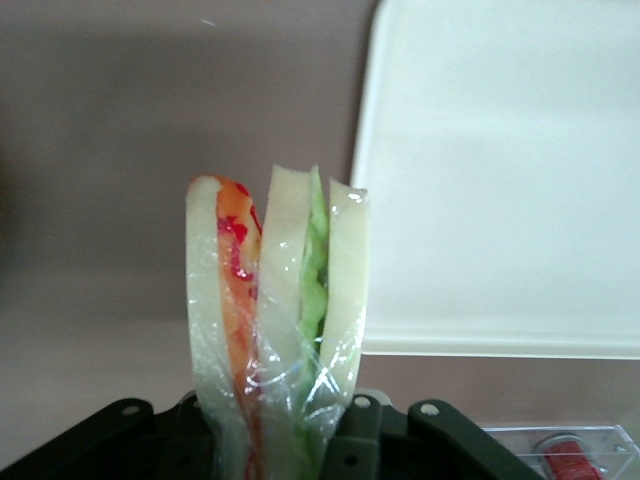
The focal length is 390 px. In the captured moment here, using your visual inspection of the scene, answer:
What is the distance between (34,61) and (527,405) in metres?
0.48

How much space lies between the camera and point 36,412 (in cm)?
35.2

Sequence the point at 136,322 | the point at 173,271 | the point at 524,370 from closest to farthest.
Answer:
the point at 173,271 < the point at 136,322 < the point at 524,370

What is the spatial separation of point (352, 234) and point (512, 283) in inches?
9.35

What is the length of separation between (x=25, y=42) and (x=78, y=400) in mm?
293

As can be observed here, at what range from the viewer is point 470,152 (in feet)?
0.80

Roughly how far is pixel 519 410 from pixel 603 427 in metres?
0.11

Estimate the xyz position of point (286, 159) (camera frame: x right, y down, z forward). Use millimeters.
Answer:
(-23, -53, 242)

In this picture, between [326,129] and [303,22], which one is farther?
[326,129]

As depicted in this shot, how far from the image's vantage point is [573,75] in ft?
0.73

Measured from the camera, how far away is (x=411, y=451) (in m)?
0.10

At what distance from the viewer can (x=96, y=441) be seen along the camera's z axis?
3.83 inches

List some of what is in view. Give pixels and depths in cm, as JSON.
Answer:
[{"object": "sandwich", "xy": [277, 300], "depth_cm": 10.7}, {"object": "tray", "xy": [510, 171], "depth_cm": 25.3}]

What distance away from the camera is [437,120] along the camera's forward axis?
232mm

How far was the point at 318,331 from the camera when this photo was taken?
10.9 cm

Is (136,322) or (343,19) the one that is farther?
(136,322)

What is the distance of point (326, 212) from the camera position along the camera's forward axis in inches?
4.68

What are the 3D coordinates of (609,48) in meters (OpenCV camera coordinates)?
(0.161, -0.111, 0.217)
